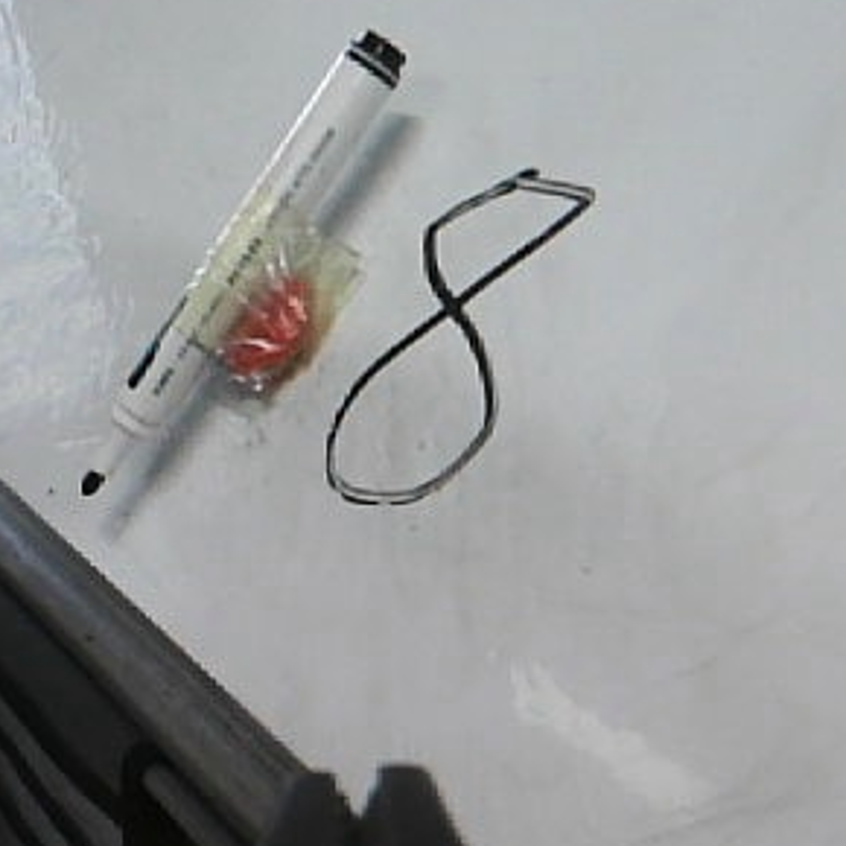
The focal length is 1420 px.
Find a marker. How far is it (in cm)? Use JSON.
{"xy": [334, 121], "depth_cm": 35.0}
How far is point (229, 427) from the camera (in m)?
0.372
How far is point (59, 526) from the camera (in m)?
0.408
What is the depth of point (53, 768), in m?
0.442
